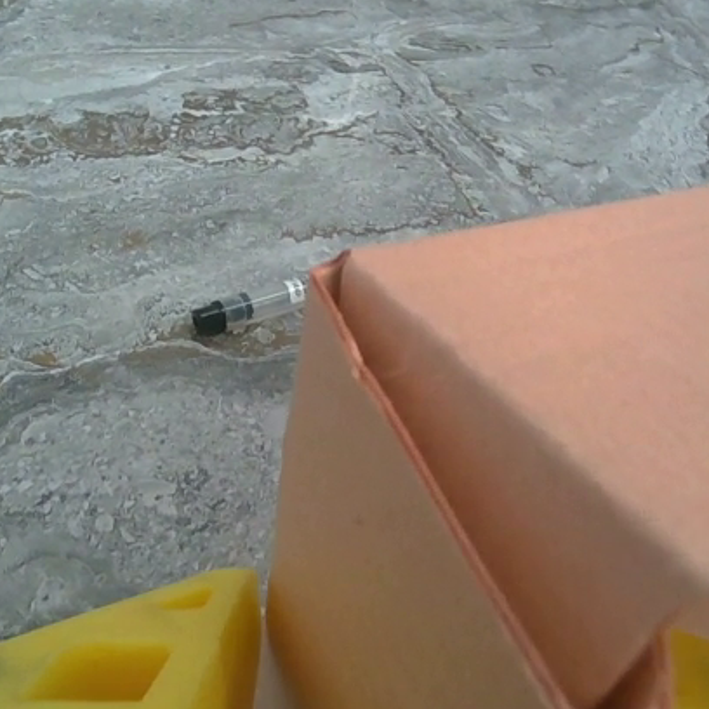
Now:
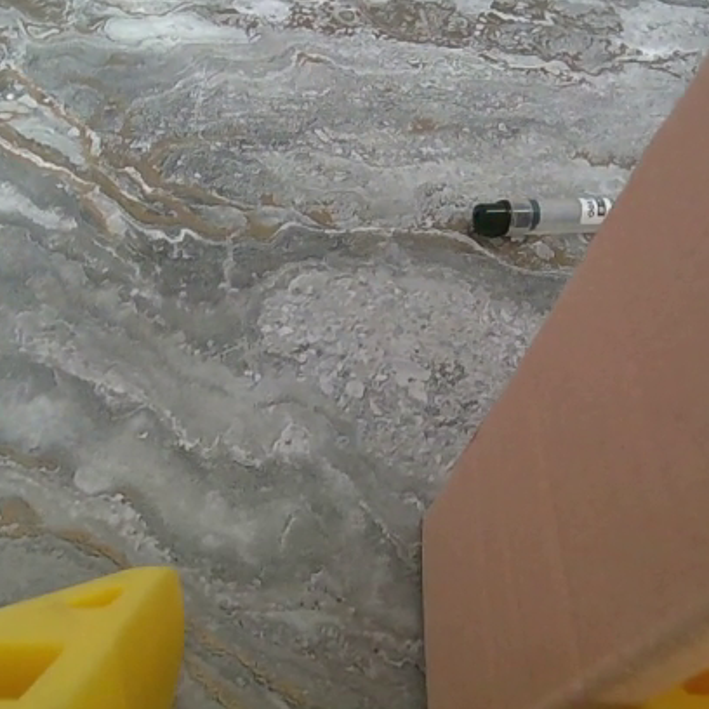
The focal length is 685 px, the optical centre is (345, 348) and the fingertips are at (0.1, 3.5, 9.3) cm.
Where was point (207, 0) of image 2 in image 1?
out of view
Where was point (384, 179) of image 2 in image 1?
[102, 304]
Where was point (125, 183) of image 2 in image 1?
out of view
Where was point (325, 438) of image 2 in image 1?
[83, 582]
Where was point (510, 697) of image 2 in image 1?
out of view
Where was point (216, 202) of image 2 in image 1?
out of view
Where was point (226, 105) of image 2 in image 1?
out of view
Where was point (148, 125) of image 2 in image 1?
out of view
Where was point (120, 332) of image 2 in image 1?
out of view
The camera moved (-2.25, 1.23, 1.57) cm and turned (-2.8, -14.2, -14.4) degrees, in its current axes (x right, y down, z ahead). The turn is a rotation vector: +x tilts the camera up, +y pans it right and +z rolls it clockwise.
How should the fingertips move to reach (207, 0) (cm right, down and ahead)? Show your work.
Match in image 1: out of view, so can't triangulate
Estimated depth ≈ 20.3 cm
Right of the camera = (x − centre x) × depth ÷ focal length = (207 − 345) × 20.3 ÷ 685 = -4.1 cm
Down from the camera = (y − centre y) × depth ÷ focal length = (0 − 348) × 20.3 ÷ 685 = -10.3 cm
Offset = (right, down, depth) − fingertips = (-4.1, -10.3, 20.3) − (0.1, 3.5, 9.3) = (-4.2, -13.8, 11.0) cm
Between the fingers? no
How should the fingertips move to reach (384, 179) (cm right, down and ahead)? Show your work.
Match in image 1: (102, 304)
Lens distortion: small
Without the rotation = (102, 304) rotated by (2.8, 14.2, 14.4) degrees = (300, 238)
Parallax in x = 300 − 384 = -84 px
Pixels from centre = 300 − 345 = -45 px
Depth = (focal length × move right − pixels from centre × move ahead) ÷ parallax = (685 × (-2.25) − (-45) × 1.57) ÷ (-84) = (-1541.25 − (-70.65)) ÷ (-84) = -1470.6 ÷ (-84) = 17.5 cm
Right of the camera = (x − centre x) × depth ÷ focal length = (384 − 345) × 17.5 ÷ 685 = 1.0 cm
Down from the camera = (y − centre y) × depth ÷ focal length = (179 − 348) × 17.5 ÷ 685 = -4.3 cm
Offset = (right, down, depth) − fingertips = (1.0, -4.3, 17.5) − (0.1, 3.5, 9.3) = (0.9, -7.8, 8.2) cm
Between the fingers? no
